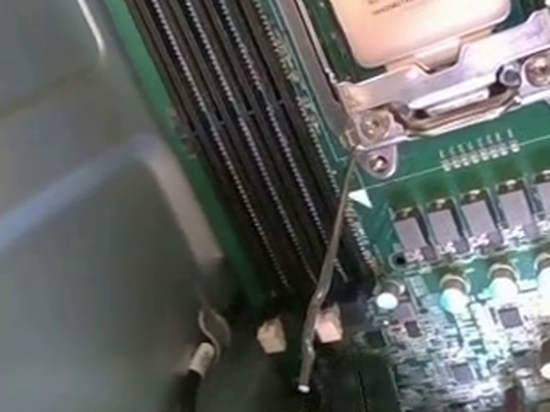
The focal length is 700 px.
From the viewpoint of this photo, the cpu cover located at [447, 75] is 17.7cm away.
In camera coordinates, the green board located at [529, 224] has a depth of 19.1cm.
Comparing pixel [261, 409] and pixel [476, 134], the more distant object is pixel [261, 409].
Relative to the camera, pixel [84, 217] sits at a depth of 19.0cm.
